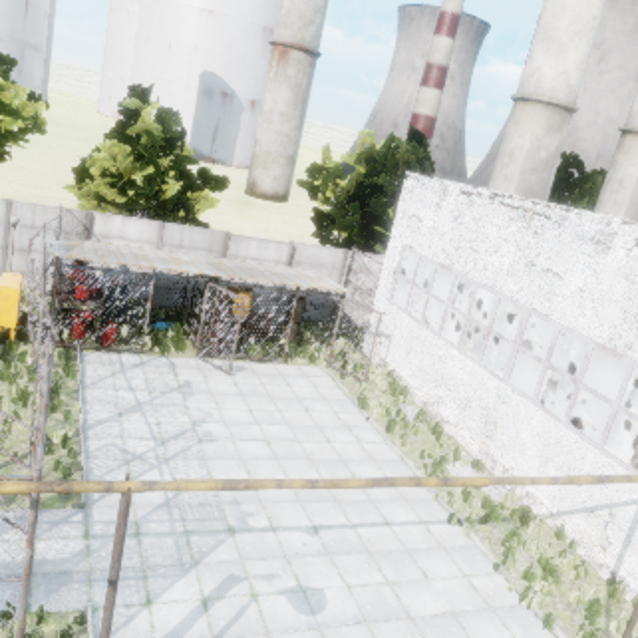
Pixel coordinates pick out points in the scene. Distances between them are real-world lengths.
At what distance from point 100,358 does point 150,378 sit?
6.72 feet

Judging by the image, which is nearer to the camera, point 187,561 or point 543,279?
point 187,561

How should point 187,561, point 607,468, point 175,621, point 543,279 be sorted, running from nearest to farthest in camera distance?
point 175,621
point 187,561
point 607,468
point 543,279

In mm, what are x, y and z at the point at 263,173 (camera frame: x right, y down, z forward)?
(-6399, -16800, 73610)

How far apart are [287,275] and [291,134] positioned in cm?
5122

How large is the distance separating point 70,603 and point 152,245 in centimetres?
1802

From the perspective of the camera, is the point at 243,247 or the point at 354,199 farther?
the point at 354,199

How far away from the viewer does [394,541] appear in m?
15.1

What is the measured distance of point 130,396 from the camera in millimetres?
19290

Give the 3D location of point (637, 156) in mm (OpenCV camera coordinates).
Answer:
(15812, -8104, 31400)

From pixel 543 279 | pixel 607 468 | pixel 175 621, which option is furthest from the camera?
pixel 543 279

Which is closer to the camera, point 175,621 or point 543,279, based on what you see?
point 175,621

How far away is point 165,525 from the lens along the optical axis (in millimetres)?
13828

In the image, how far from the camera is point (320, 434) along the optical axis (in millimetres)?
19616

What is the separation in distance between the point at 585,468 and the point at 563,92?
18607mm

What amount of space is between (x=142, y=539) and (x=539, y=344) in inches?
701

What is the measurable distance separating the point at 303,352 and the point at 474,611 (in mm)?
13560

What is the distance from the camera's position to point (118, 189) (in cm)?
2663

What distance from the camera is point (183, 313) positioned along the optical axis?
86.0 feet

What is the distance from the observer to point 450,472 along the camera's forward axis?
749 inches

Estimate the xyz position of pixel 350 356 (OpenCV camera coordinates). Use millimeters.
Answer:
(1336, 1564, 26442)

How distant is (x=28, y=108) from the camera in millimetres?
27817

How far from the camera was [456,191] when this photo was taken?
74.5 feet
